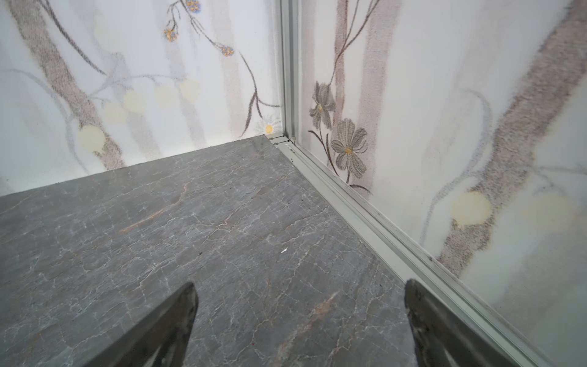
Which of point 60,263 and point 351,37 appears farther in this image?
point 351,37

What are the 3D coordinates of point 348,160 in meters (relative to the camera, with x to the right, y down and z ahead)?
(0.093, -0.028, 0.402)

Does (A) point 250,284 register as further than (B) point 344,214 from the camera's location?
No

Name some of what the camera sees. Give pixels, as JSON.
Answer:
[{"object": "metal sill", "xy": [365, 222]}]

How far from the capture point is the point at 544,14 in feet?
0.51

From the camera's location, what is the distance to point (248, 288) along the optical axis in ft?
0.71

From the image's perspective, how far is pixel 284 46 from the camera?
0.45 metres

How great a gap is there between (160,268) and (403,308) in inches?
10.36

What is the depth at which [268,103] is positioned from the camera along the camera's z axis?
52.1 cm

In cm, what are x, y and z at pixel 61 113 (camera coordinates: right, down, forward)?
(-40.4, -9.9, 35.0)

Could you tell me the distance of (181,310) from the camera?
0.286 feet

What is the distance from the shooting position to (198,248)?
256mm

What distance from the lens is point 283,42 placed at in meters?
0.45

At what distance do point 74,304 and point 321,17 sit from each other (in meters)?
0.48

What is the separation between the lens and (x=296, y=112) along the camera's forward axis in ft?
1.72

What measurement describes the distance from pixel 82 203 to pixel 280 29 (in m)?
0.47

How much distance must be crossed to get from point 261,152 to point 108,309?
0.31 metres

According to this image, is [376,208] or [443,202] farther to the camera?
[376,208]
